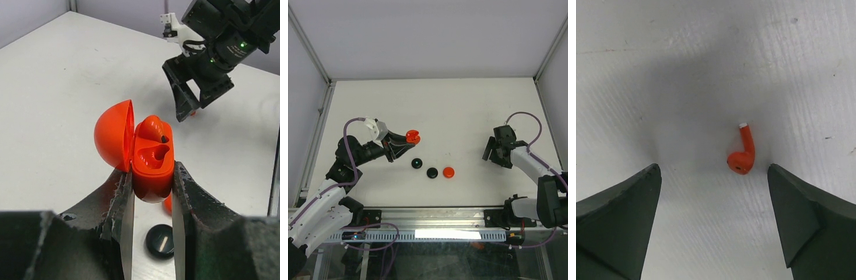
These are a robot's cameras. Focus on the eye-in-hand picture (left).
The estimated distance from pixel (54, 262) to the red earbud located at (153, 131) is 10.4 cm.
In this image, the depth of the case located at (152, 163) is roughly 12.9 cm.
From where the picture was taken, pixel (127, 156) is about 12.6 cm away.
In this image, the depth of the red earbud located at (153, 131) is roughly 13.9 cm.
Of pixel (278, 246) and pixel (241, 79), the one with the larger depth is pixel (241, 79).
